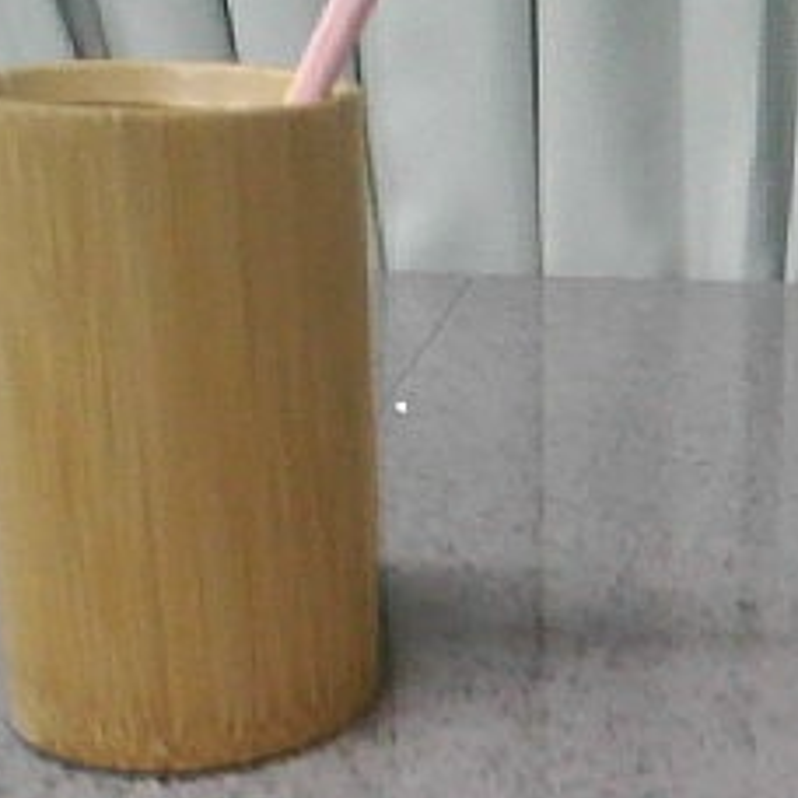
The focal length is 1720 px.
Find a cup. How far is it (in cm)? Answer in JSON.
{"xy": [152, 222], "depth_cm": 30.9}
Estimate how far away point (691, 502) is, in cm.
50.3
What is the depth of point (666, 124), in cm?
74.8
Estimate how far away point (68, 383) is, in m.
0.321
